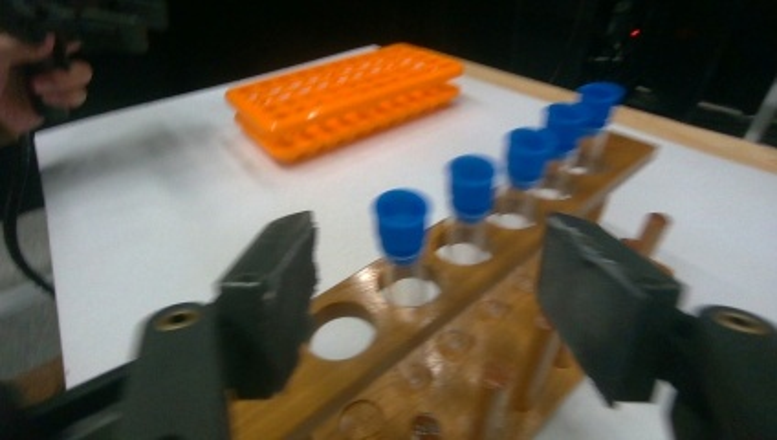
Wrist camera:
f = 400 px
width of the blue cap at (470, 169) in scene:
0.5 in
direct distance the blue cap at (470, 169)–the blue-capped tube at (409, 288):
1.7 in
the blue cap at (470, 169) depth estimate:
5.1 in
